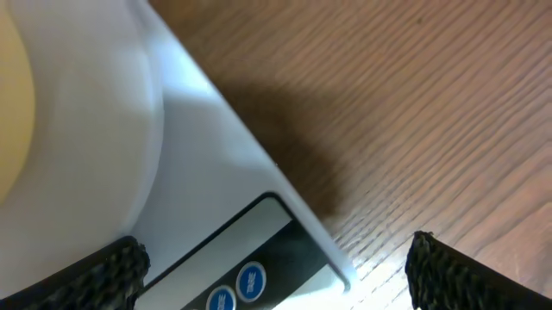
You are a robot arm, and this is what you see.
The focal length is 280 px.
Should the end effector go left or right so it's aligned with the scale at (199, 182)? left
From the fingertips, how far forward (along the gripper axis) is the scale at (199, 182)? around 1.4 cm
